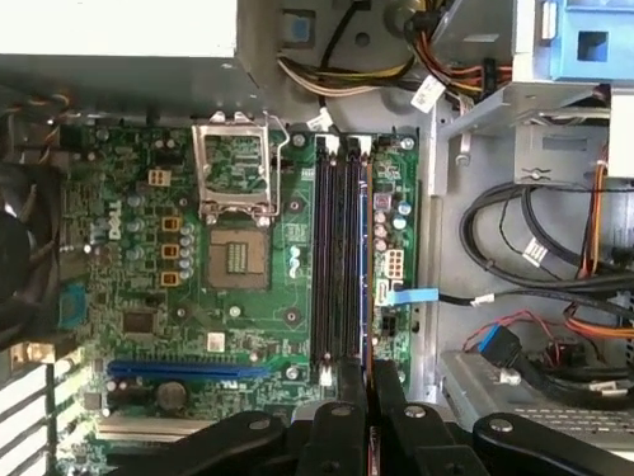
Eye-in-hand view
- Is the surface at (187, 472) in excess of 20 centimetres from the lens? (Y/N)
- N
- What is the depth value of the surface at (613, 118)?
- 18.4 centimetres
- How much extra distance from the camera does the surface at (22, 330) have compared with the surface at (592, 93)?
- 7.2 centimetres
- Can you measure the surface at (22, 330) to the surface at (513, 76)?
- 26.5 centimetres
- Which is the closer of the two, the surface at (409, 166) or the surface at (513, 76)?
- the surface at (513, 76)
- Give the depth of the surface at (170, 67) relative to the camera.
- 20.9 centimetres
